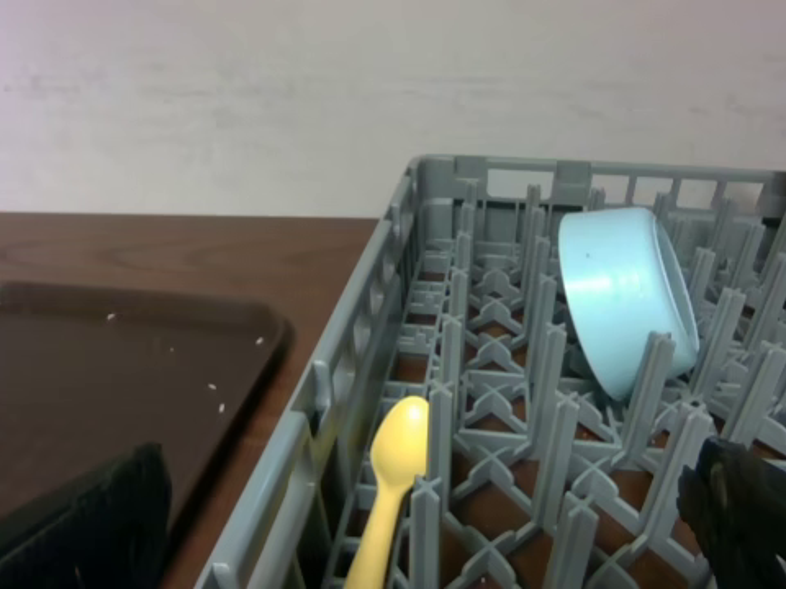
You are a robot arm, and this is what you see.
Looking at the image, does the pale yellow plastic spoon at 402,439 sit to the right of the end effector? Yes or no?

No.

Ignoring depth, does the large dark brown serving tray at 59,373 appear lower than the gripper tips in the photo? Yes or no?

No.

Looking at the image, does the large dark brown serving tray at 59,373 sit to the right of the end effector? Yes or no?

No.

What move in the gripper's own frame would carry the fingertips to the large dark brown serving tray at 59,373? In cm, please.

In the end effector's own frame, reaching the large dark brown serving tray at 59,373 takes a move of 25.7cm left, 13.6cm down and 24.2cm forward.

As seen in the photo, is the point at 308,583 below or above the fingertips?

In the photo, the point at 308,583 is below the fingertips.

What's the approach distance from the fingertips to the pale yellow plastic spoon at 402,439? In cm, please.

The pale yellow plastic spoon at 402,439 lies ahead of the gripper tips, along the gripper axis, by 14.4cm.

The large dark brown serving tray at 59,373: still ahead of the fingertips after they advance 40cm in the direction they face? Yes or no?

No.

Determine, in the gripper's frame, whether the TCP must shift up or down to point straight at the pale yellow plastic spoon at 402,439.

In gripper coordinates, the vertical direction toward the pale yellow plastic spoon at 402,439 is down.

